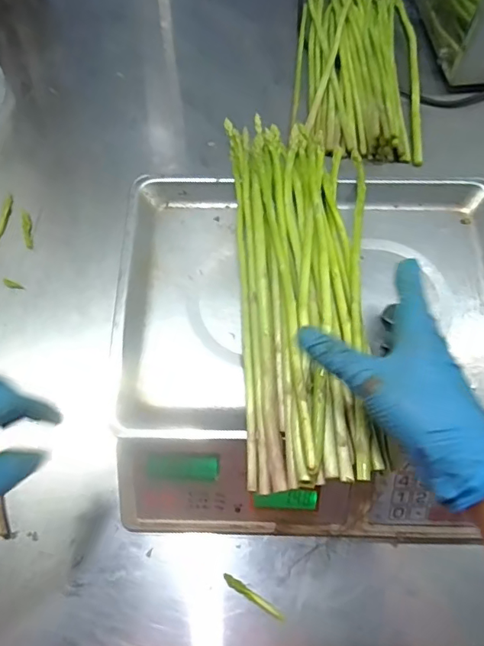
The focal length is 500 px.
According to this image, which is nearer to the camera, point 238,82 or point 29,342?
point 29,342

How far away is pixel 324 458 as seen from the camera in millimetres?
348

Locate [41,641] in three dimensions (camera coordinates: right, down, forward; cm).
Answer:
(-16.6, 26.2, 42.0)

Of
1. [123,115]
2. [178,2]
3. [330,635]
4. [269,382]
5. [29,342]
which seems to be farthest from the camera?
[178,2]

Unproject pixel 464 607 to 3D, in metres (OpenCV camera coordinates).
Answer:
(0.184, 0.234, 0.417)

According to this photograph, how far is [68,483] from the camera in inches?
18.42

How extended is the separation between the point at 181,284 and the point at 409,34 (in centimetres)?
53.8

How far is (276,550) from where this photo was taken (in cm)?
45.1

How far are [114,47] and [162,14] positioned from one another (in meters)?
0.089

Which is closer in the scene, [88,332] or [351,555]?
[351,555]

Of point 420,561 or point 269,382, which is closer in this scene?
point 269,382

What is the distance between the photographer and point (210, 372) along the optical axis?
41.2 cm

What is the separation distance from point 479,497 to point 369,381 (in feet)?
0.274

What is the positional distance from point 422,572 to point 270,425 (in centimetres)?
21.1

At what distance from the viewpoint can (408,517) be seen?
435 mm

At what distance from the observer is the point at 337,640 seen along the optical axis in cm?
42.1

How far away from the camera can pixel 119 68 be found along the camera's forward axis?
687 mm

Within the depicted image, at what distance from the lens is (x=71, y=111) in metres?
0.658

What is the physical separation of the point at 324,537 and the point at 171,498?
14.0 cm

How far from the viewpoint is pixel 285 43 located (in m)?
0.700

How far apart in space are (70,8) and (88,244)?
16.69 inches

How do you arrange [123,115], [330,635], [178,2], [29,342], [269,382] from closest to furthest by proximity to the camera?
[269,382], [330,635], [29,342], [123,115], [178,2]

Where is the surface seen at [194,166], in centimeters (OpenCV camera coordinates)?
(-6.0, -19.8, 63.4)
